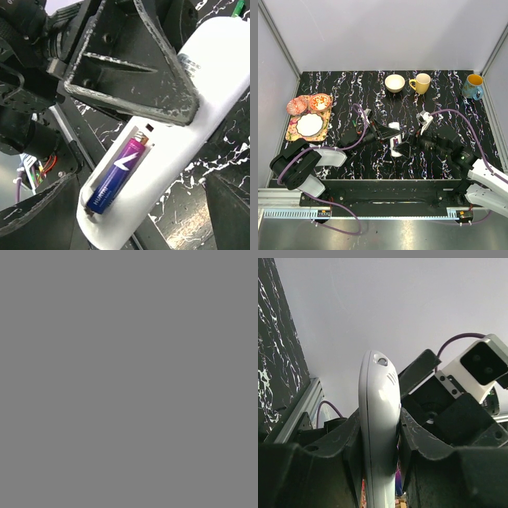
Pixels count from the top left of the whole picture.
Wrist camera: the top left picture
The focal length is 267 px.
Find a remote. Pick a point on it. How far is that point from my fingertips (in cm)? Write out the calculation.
Where the fingertips would meet: at (143, 180), depth ≈ 14.9 cm
Remote: at (205, 102), depth ≈ 12.6 cm
Forward = object depth − fingertip depth = 12.6 − 14.9 = -2.3 cm
Right of the fingertips ≈ 3.0 cm
Down from the fingertips ≈ -4.0 cm
Total distance = √(forward² + right² + down²) = √((-2.3)² + 3.0² + (-4.0)²) = 5.5 cm
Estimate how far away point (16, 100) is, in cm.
27.7
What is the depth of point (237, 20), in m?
0.13
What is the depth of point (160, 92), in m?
0.13
